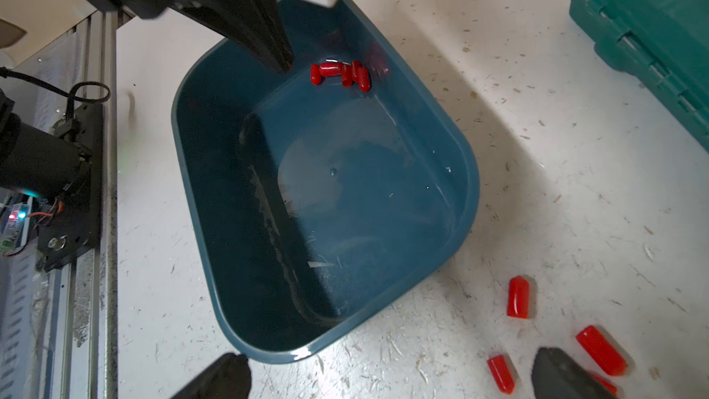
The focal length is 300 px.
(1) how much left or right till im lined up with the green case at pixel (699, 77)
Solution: Just about 6.8 inches right.
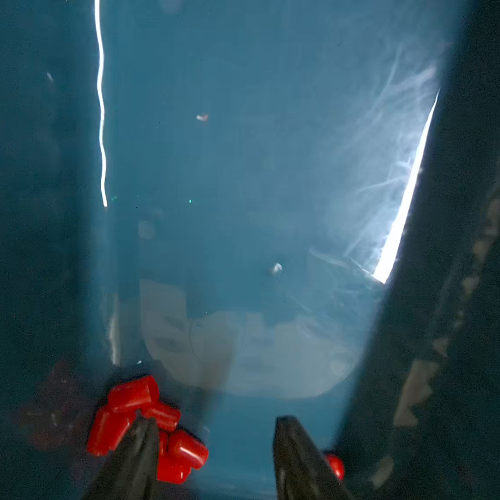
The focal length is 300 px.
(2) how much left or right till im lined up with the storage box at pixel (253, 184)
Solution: Just about 0.5 inches right.
